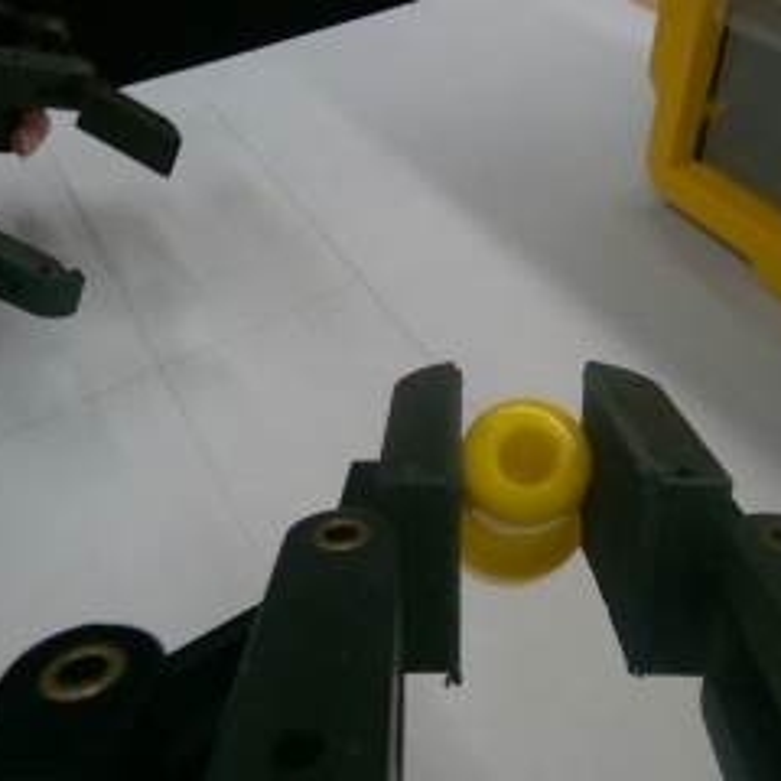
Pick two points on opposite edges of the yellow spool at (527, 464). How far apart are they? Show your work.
Actual size ≈ 2.6 cm
Edge pixels: (527, 398), (527, 580)
Size in pixels = 580 − 398 = 182 px
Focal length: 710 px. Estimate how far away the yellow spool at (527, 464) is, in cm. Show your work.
Depth = focal length × actual size / size in pixels = 710 × 2.6 / 182 = 10.1 cm
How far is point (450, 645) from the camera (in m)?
0.08
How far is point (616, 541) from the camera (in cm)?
8.4
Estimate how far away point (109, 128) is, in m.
0.29
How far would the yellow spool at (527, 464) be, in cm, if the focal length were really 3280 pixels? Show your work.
Depth = focal length × actual size / size in pixels = 3280 × 2.6 / 182 = 46.9 cm
